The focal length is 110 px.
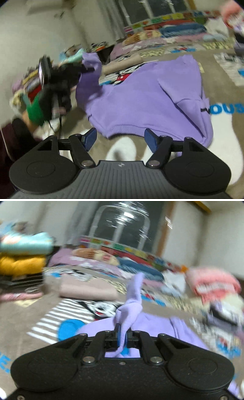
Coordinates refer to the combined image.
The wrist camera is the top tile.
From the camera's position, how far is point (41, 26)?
1311mm

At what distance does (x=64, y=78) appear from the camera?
0.268 m

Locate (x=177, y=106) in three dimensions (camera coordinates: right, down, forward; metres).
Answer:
(0.117, 0.007, 0.215)

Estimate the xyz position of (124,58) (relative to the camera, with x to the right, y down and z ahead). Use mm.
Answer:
(37, -450, 1080)

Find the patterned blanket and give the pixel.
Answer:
(221, 79)

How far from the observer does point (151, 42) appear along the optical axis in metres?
1.209

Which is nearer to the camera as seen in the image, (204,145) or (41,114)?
(204,145)

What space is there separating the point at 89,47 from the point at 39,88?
2.101 metres

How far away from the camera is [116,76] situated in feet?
1.883

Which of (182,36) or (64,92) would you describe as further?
(182,36)

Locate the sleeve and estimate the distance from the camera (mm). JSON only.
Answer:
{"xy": [90, 73], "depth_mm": 333}

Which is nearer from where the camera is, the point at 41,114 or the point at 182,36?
the point at 41,114

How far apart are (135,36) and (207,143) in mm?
1588

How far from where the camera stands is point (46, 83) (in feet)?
0.791

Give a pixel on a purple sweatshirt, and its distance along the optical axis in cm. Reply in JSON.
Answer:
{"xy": [149, 98], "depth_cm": 27.4}

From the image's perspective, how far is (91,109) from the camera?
30.5 centimetres

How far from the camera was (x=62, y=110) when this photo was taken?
25.5 centimetres

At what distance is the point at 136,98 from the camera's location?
291 millimetres

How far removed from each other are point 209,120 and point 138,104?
0.168m

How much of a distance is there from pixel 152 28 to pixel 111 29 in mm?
686
